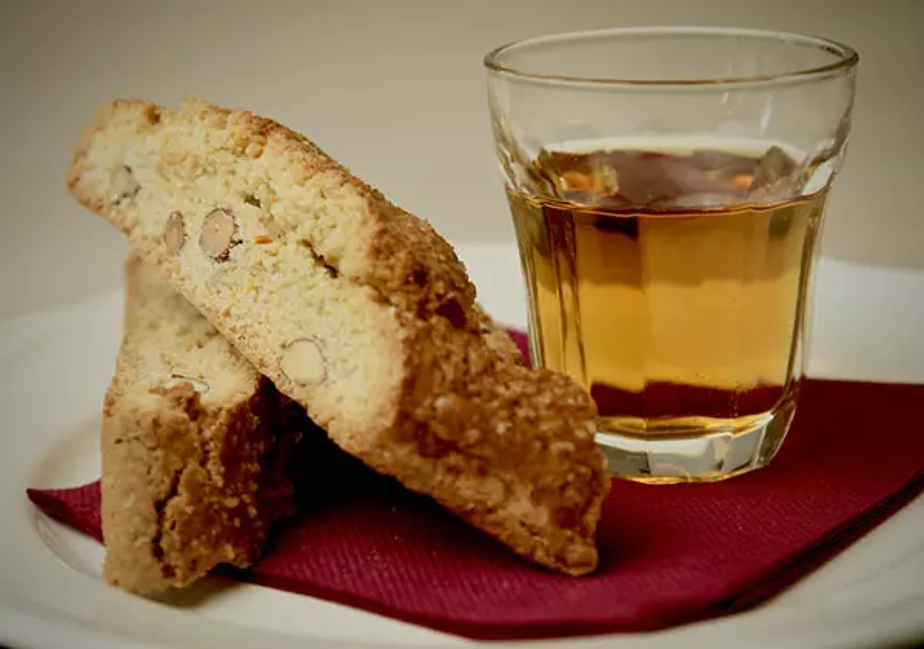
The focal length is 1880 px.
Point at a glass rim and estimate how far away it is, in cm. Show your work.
Pixel: (724, 82)
Edge pixels: (484, 60), (857, 54)
Apparent span = sqrt((857 - 484)**2 + (60 - 54)**2) = 373 px
Actual span ~ 6.8 cm
Depth = focal length * actual span / apparent span = 1880 * 6.8 / 373 = 34.3 cm
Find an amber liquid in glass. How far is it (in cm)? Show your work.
Pixel: (669, 281)
Edge pixels: (542, 154), (792, 404)
Apparent span = sqrt((792 - 542)**2 + (404 - 154)**2) = 354 px
Actual span ~ 6.4 cm
Depth = focal length * actual span / apparent span = 1880 * 6.4 / 354 = 34.0 cm
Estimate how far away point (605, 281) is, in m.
0.342
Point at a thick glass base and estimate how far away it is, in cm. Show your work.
Pixel: (693, 447)
Edge pixels: (607, 457), (784, 437)
Apparent span = sqrt((784 - 607)**2 + (457 - 437)**2) = 178 px
Actual span ~ 3.3 cm
Depth = focal length * actual span / apparent span = 1880 * 3.3 / 178 = 34.9 cm
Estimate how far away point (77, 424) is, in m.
0.380
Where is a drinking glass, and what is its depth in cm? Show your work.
Pixel: (673, 228)
Edge pixels: (658, 28), (692, 478)
Apparent span = sqrt((692 - 658)**2 + (478 - 28)**2) = 451 px
Actual span ~ 8.2 cm
Depth = focal length * actual span / apparent span = 1880 * 8.2 / 451 = 34.2 cm
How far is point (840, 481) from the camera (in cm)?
33.5
